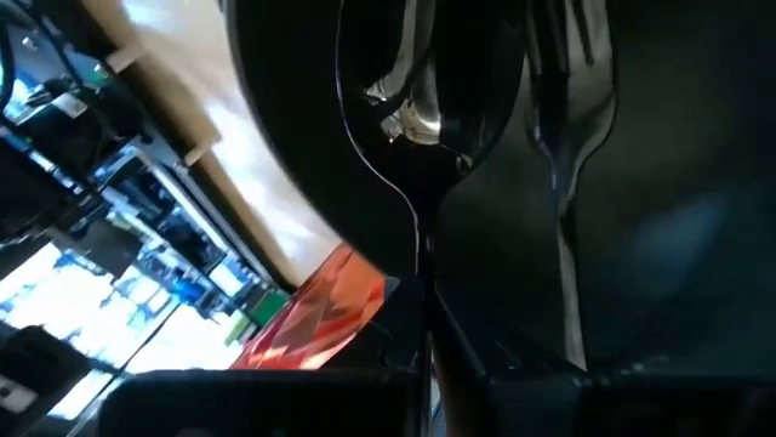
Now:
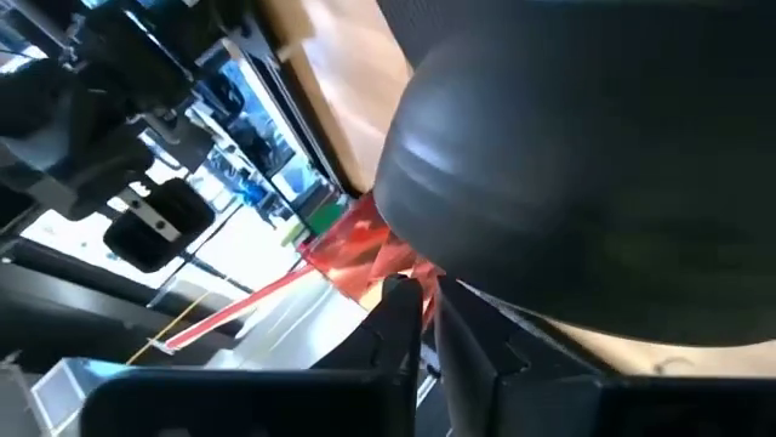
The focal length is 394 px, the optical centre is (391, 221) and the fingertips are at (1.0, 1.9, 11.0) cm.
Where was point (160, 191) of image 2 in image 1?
[15, 338]
